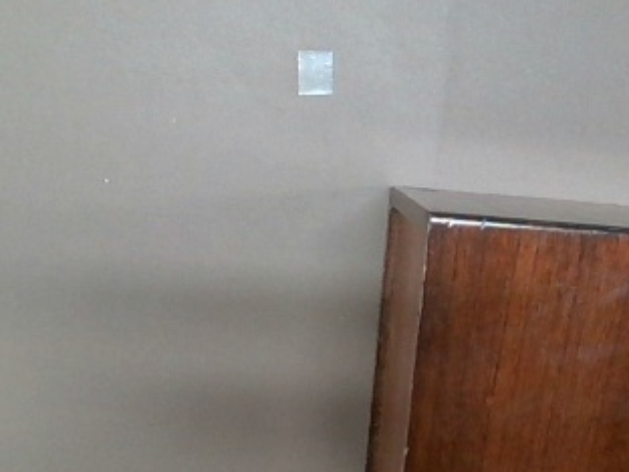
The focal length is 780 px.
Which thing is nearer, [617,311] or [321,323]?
[617,311]

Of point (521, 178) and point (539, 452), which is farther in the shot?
point (521, 178)

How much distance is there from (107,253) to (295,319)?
14.4 centimetres

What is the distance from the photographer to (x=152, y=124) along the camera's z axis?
0.557 meters

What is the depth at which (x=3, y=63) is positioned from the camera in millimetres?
553

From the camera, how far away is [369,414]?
579 millimetres

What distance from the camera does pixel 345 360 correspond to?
1.887 feet

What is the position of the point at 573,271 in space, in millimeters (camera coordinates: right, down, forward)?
(119, 16, 355)

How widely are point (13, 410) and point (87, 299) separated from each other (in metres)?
0.103

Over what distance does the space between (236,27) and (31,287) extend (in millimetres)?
238

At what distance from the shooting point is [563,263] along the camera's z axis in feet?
1.164

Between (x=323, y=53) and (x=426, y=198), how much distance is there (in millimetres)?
145

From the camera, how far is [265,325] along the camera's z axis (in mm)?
572

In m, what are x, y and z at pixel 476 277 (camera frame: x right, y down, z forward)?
(0.074, 0.019, 0.355)

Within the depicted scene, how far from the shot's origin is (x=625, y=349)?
359 millimetres

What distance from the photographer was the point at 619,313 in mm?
357

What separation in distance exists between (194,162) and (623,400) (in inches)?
13.01

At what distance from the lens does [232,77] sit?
553mm

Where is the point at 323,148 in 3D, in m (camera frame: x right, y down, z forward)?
(0.007, -0.062, 0.558)

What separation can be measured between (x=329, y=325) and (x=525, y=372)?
22.9cm
